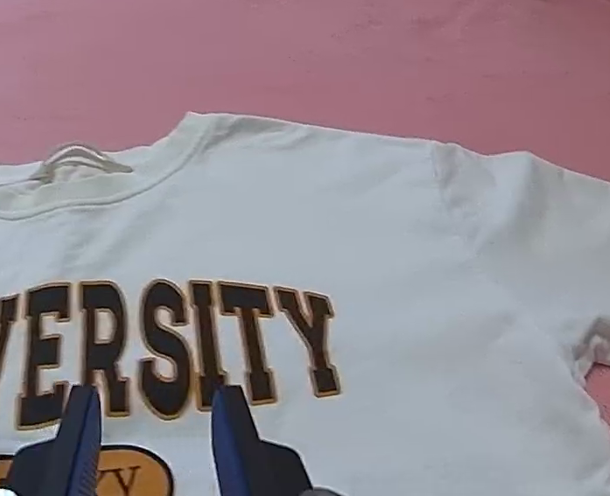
Distance of the white sweatshirt at (329, 220) from camera < 20 cm?
Nope
In this picture, how far from the camera is point (455, 416)? Tell me briefly.
Approximately 23.0 cm.
between the pink bed at (241, 10) and point (550, 408) which is further from camera
Tell me briefly.
The pink bed at (241, 10) sits farther back.
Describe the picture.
A white top with dark, orange-edged lettering lies spread on a pink surface, with two dark gripper fingers reaching in from the bottom.
Depth-wise, how much farther is point (414, 1) than point (514, 332)? Tell me briefly.
Point (414, 1) is farther by 30.0 cm.
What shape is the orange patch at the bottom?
Rounded, like an oval
